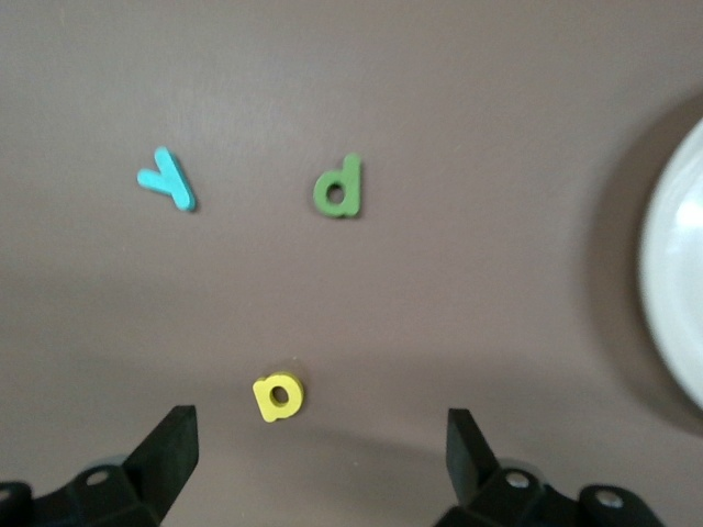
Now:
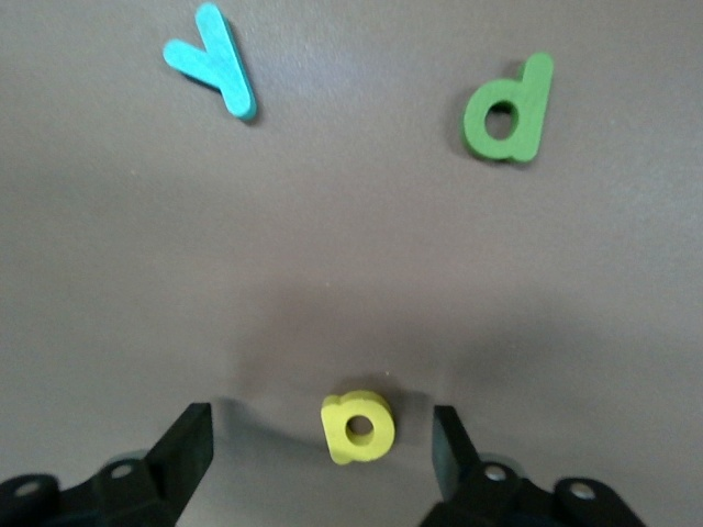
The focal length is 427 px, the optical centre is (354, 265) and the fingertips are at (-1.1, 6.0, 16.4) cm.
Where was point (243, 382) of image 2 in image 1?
[203, 378]
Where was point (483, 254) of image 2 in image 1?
[338, 273]
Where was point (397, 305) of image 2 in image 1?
[293, 313]
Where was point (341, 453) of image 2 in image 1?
[269, 414]
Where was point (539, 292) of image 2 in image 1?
[375, 293]
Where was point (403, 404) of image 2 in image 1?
[308, 378]
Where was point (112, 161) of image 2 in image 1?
[109, 244]
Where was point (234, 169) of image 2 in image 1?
[185, 240]
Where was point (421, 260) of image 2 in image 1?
[302, 282]
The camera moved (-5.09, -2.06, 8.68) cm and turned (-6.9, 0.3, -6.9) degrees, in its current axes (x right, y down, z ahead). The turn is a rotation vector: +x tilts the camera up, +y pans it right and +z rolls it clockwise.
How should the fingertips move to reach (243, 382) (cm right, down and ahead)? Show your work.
Match in image 1: (203, 378)
Lens distortion: small
Without the rotation = (203, 378) rotated by (6.9, -0.3, 6.9) degrees = (195, 306)
Parallax in y = 306 - 382 = -76 px
Pixels from centre = 306 - 265 = 41 px
Depth = (focal length * move down - pixels from centre * move ahead) / parallax = (427 * (-2.06) - 41 * 8.68) / (-76) = (-879.62 - 355.88) / (-76) = -1235.5 / (-76) = 16.3 cm
Right of the camera = (x - centre x) * depth / focal length = (243 - 354) * 16.3 / 427 = -4.2 cm
Down from the camera = (y - centre y) * depth / focal length = (382 - 265) * 16.3 / 427 = 4.5 cm
Offset = (right, down, depth) - fingertips = (-4.2, 4.5, 16.3) - (-1.1, 6.0, 16.4) = (-3.1, -1.5, -0.1) cm
Between the fingers? maybe
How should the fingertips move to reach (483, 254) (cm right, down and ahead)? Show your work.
Match in image 1: (338, 273)
Lens distortion: small
Without the rotation = (338, 273) rotated by (6.9, -0.3, 6.9) degrees = (338, 219)
Parallax in x = 338 - 483 = -145 px
Pixels from centre = 338 - 354 = -16 px
Depth = (focal length * move right - pixels from centre * move ahead) / parallax = (427 * (-5.09) - (-16) * 8.68) / (-145) = (-2173.43 - (-138.88)) / (-145) = -2034.55 / (-145) = 14.0 cm
Right of the camera = (x - centre x) * depth / focal length = (483 - 354) * 14.0 / 427 = 4.2 cm
Down from the camera = (y - centre y) * depth / focal length = (254 - 265) * 14.0 / 427 = -0.4 cm
Offset = (right, down, depth) - fingertips = (4.2, -0.4, 14.0) - (-1.1, 6.0, 16.4) = (5.3, -6.4, -2.4) cm
Between the fingers? no
